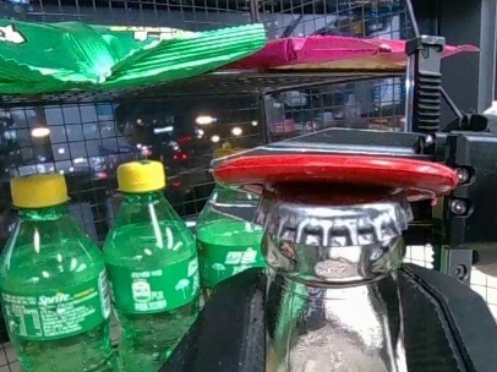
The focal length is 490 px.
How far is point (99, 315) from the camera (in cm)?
30.0
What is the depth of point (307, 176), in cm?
8.5
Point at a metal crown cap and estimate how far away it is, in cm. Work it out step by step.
Pixel: (295, 219)
Endpoints: (257, 218), (410, 220)
Size in the image = sqrt((410 - 257)^2 + (220 - 218)^2) = 153 px
Actual size: about 2.9 cm
Depth = focal length * actual size / size in the image = 490 * 2.9 / 153 = 9.3 cm
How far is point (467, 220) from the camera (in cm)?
13.7
